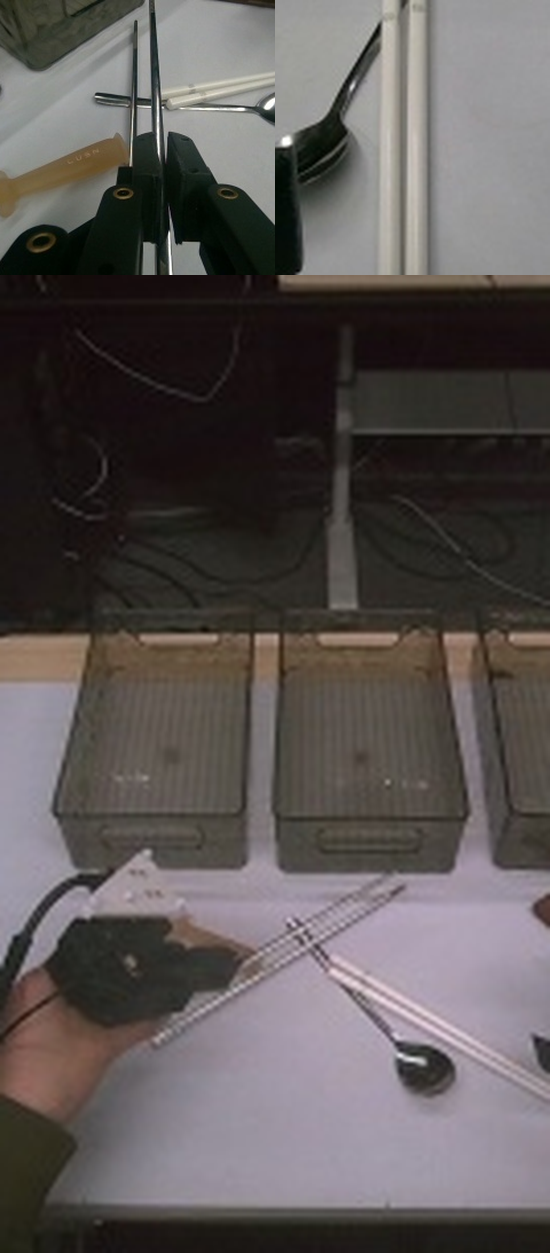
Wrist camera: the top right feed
From where the picture was taken, pixel (283, 201) is about 86 mm away.
The steel spoon seen at (328, 138) and the white chopsticks seen at (401, 201) are 32 mm apart.
In camera coordinates, the steel spoon seen at (328, 138) has a depth of 181 mm.
Measured from the camera, the white chopsticks seen at (401, 201) is 170 mm away.
The vector from pixel (476, 268) to pixel (411, 183) has a length of 37 mm.
Pixel (458, 28) sits 219 mm from the camera.
Measured from the camera, pixel (411, 183) is 171 mm away.
